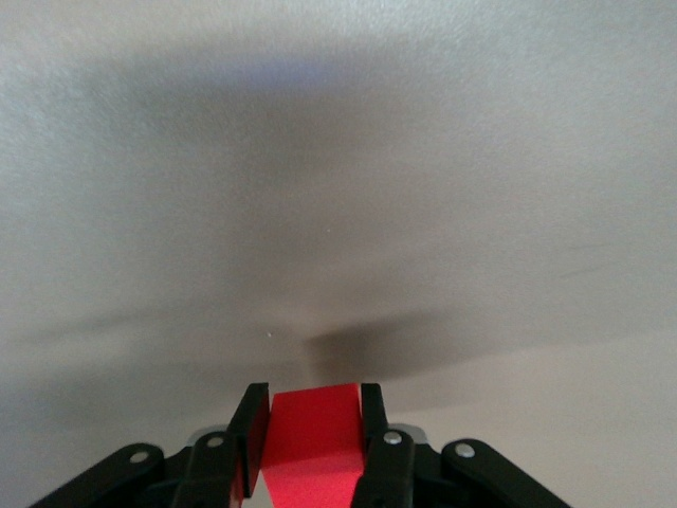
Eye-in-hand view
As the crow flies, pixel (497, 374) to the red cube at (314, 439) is 92 mm.
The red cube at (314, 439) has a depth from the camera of 142 mm.
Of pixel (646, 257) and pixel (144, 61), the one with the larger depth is pixel (646, 257).
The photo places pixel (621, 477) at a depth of 218 mm.
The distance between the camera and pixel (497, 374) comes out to 185 mm.
